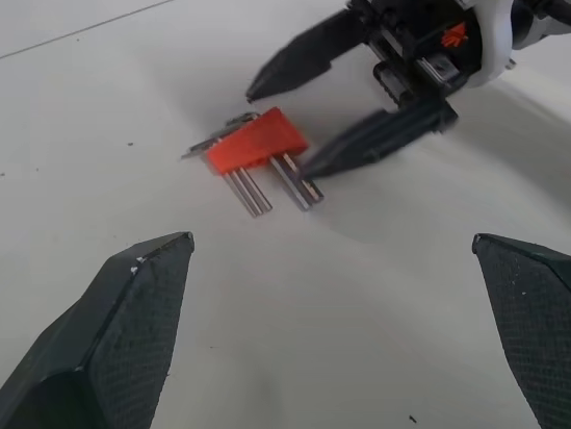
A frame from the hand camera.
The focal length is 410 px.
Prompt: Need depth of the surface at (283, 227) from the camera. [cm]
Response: 19.7 centimetres

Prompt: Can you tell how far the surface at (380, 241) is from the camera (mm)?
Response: 197 millimetres

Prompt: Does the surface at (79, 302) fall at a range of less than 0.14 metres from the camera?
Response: Yes

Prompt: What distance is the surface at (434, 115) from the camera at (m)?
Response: 0.179 metres

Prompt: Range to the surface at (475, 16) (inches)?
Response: 6.8 inches

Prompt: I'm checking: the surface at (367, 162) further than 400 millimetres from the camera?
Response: No

